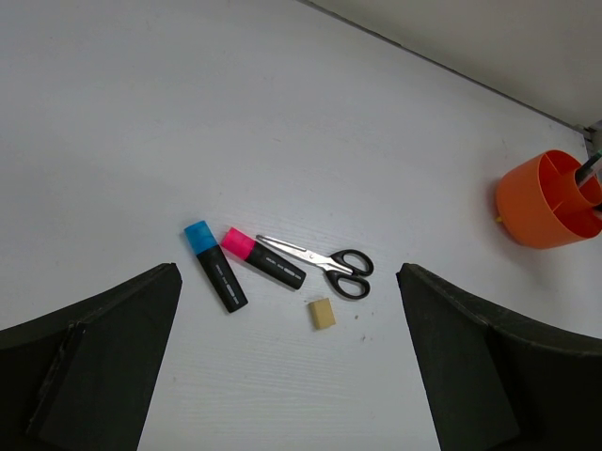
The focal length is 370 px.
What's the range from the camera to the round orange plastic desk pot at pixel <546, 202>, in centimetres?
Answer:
52.3 centimetres.
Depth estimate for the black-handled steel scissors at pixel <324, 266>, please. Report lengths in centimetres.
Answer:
45.7 centimetres.
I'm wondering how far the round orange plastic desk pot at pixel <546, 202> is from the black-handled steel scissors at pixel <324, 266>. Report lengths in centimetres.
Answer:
33.9 centimetres.
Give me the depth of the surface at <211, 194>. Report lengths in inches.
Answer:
17.0 inches.
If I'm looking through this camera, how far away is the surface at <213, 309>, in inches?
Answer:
15.5 inches.
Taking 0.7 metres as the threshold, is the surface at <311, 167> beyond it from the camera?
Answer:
No.
